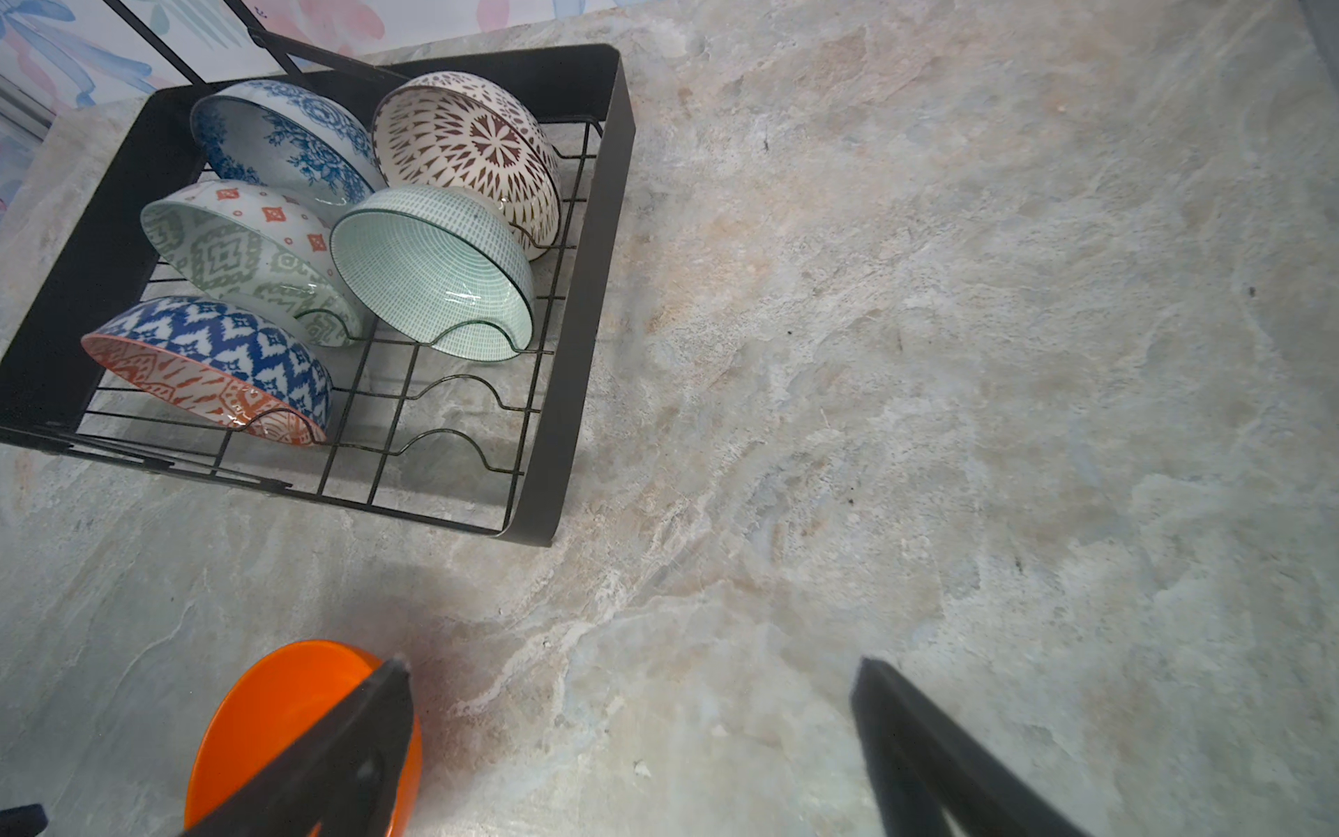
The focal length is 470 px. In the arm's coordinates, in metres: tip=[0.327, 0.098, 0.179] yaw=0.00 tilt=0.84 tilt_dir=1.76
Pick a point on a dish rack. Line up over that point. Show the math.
Dish rack: at (586, 290)
Going straight down, the gripper lands at: (694, 636)
Offset right in the picture ~ -0.048 m
Offset up in the picture ~ 0.171 m
Picture right, in the arm's axes = (cos(yaw), sin(yaw)) = (cos(0.00), sin(0.00)) = (1.000, 0.000)
Picture up, in the arm's axes = (-sin(yaw), cos(yaw)) = (0.000, 1.000)
Move = offset right * picture right + offset up * picture up = -0.048 * (1.000, 0.000) + 0.171 * (0.000, 1.000) = (-0.048, 0.171) m
Goal = tip + move = (0.327, 0.098) + (-0.048, 0.171) = (0.279, 0.269) m
Distance to move = sqrt((-0.048)**2 + 0.171**2) = 0.178 m
Lined up already (within 0.02 m)? 0.178 >= 0.02, so no
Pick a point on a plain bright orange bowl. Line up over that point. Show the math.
Plain bright orange bowl: at (290, 717)
Going straight down, the gripper lands at: (694, 636)
Offset right in the picture ~ -0.212 m
Offset up in the picture ~ -0.037 m
Picture right, in the arm's axes = (cos(yaw), sin(yaw)) = (cos(0.00), sin(0.00)) = (1.000, 0.000)
Picture up, in the arm's axes = (-sin(yaw), cos(yaw)) = (0.000, 1.000)
Move = offset right * picture right + offset up * picture up = -0.212 * (1.000, 0.000) + (-0.037) * (0.000, 1.000) = (-0.212, -0.037) m
Goal = tip + move = (0.327, 0.098) + (-0.212, -0.037) = (0.115, 0.061) m
Distance to move = sqrt((-0.212)**2 + (-0.037)**2) = 0.215 m
Lined up already (within 0.02 m)? 0.215 >= 0.02, so no
